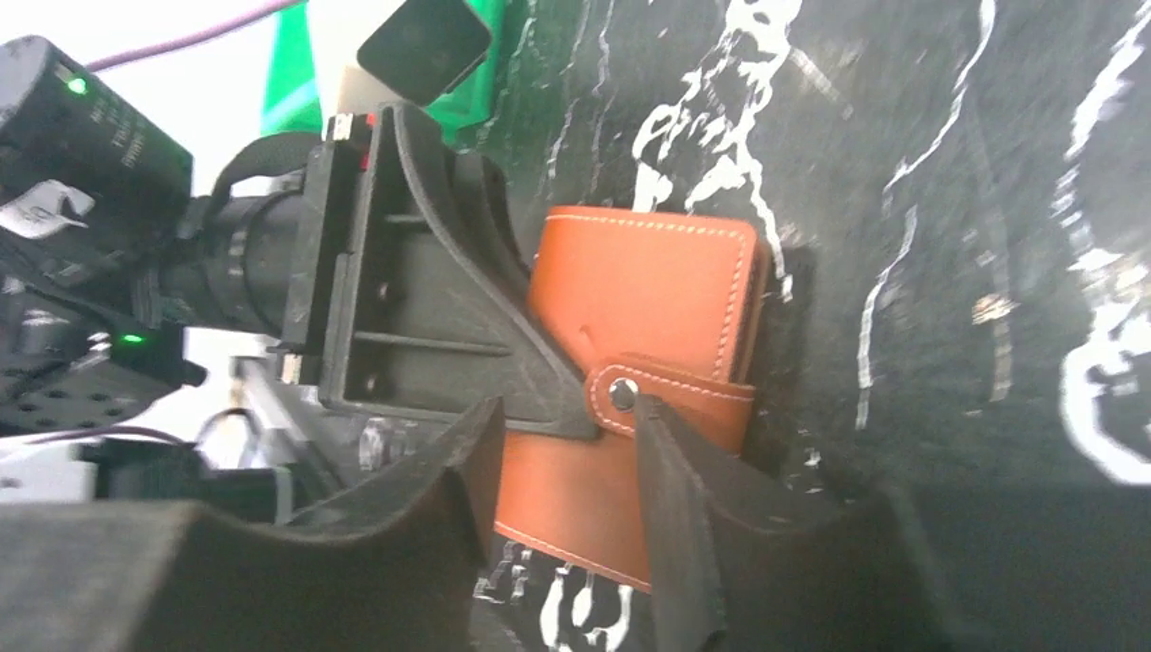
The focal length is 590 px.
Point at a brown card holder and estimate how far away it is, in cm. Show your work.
Pixel: (649, 279)
Endpoints: (605, 574), (662, 213)
Size in the image = sqrt((662 - 605)^2 + (574 - 213)^2) = 365 px
Actual size ≈ 10.2 cm
Distance from the camera = focal length * actual size / size in the image = 590 * 10.2 / 365 = 16.5 cm
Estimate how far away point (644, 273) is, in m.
0.17
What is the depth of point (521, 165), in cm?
27.5
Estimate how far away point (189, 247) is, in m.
0.21
